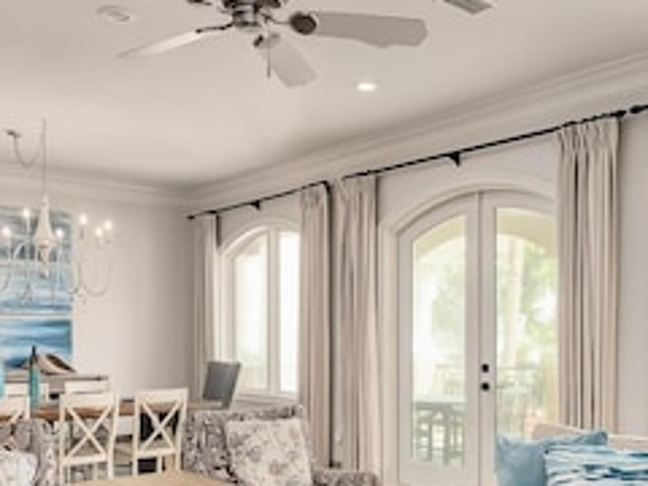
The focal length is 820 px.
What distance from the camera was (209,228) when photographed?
843 cm

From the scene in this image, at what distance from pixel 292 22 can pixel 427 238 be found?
11.5ft

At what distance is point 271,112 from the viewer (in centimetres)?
571

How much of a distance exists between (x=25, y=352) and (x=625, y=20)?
576 cm

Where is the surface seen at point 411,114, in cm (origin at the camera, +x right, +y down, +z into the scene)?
(63, -88, 576)

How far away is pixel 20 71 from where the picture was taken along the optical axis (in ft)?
16.2

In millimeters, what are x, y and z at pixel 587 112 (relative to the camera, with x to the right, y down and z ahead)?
(1571, -765, 4820)

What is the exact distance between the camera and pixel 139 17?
407 centimetres

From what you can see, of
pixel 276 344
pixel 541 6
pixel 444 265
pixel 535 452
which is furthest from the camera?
pixel 276 344

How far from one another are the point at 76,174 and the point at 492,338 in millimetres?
4416

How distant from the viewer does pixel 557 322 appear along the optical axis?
4.77 meters

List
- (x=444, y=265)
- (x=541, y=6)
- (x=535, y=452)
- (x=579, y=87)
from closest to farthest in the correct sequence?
(x=535, y=452) < (x=541, y=6) < (x=579, y=87) < (x=444, y=265)

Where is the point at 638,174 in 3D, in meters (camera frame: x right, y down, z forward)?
(1.76, -0.38, 4.47)

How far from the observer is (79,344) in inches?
312

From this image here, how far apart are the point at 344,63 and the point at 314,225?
2262 millimetres

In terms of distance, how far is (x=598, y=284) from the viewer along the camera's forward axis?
4496mm

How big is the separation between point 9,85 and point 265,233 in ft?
9.99

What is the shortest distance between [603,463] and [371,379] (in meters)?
3.31

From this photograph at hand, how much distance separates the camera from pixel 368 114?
579 centimetres

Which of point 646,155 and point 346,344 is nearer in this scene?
point 646,155

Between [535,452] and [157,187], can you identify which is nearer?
[535,452]

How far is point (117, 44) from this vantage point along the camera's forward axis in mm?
4449

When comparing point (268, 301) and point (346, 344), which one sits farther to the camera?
point (268, 301)
